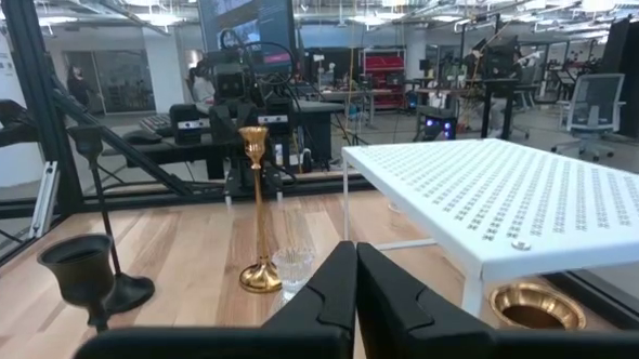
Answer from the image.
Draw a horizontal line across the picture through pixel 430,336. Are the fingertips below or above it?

Above

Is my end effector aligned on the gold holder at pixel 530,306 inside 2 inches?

No

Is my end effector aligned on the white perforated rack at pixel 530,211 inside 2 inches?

No

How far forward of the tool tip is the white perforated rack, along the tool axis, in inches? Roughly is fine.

5 inches

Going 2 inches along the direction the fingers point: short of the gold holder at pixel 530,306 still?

No

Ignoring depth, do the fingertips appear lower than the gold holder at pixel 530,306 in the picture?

No

